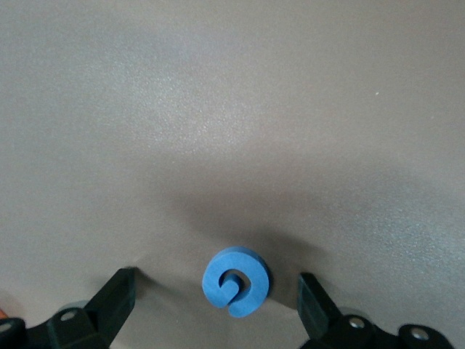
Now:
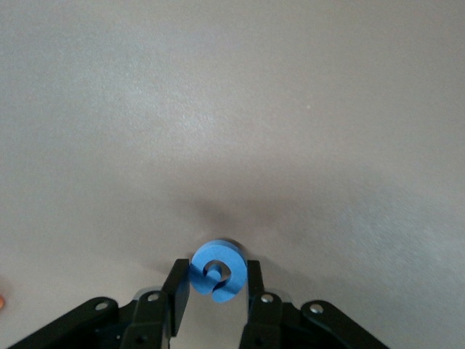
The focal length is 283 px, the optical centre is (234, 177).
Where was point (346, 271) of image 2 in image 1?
[420, 292]
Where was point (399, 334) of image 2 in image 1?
out of view
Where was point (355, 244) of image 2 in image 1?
[432, 260]
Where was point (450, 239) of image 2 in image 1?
out of view
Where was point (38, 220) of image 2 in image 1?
[53, 230]
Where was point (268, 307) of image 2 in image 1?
on the gripper
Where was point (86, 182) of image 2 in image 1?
[107, 186]
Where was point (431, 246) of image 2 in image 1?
out of view
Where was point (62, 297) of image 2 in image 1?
hidden
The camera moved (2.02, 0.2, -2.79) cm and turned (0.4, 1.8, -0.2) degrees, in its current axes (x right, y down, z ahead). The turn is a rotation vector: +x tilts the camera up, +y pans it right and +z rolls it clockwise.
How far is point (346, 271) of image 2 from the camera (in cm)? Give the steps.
In image 1: (420, 292)
Lens distortion: small
Without the rotation = (420, 292) rotated by (-0.4, -1.8, 0.2) degrees = (408, 293)
Shift in x = 408 - 346 = 62 px
Pixels from centre = 408 - 234 = 174 px
Depth = (focal length · move right - pixels from centre · move ahead) / shift = (283 · 2.02 - 174 · (-2.79)) / 62 = (571.66 - (-485.46)) / 62 = 1057.12 / 62 = 17.1 cm
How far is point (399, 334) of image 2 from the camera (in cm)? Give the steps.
In image 1: out of view, so can't triangulate
Estimated depth ≈ 17.1 cm
